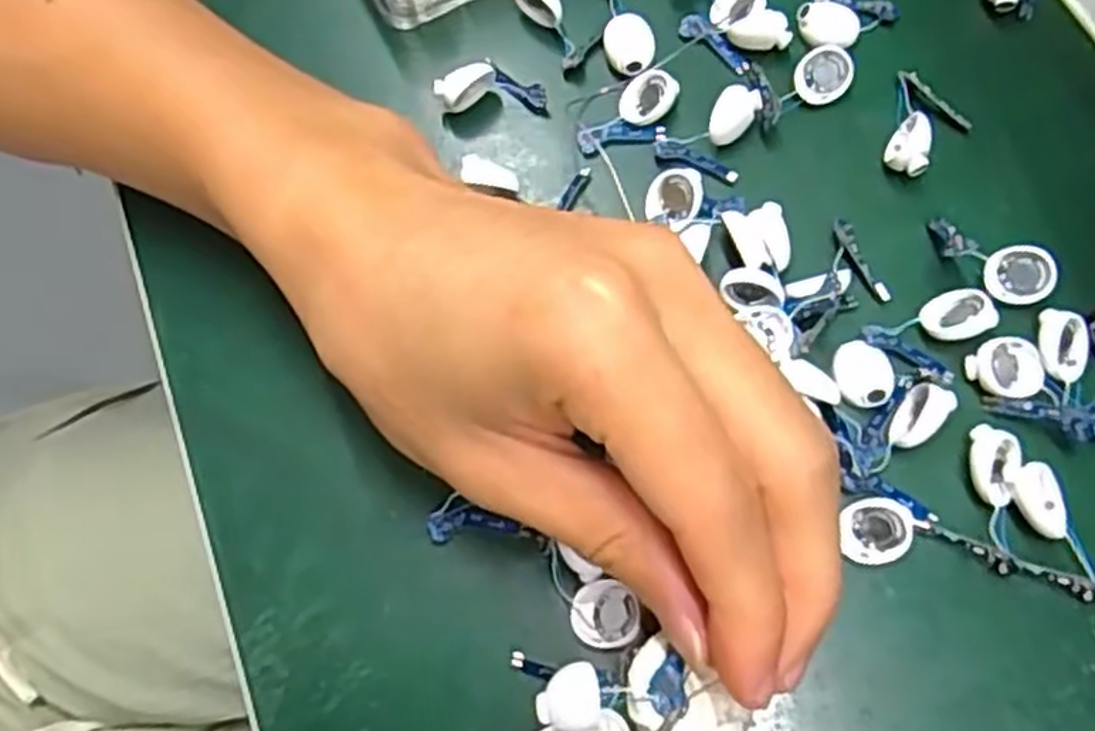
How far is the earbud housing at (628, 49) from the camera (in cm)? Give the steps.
Endpoints: (628, 11), (628, 79)
True span: about 2.1 cm
Span in pixels = 79 - 11 = 68 px
Focal length: about 950 px
Distance from the camera = focal length * true span / span in pixels = 950 * 2.1 / 68 = 29.3 cm
